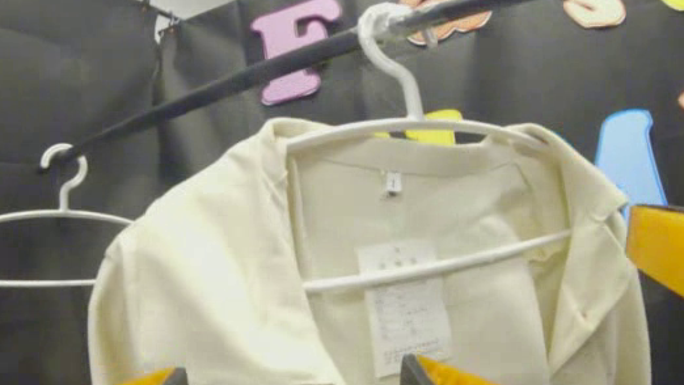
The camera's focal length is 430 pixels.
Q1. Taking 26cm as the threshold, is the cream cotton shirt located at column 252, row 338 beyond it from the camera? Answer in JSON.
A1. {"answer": false}

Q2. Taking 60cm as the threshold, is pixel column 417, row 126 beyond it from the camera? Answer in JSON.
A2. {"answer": false}

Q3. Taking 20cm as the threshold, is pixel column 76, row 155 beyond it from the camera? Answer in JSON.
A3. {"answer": true}

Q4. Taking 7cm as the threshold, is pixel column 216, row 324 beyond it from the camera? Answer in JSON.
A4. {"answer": true}

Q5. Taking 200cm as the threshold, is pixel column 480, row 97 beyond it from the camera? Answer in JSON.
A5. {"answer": false}

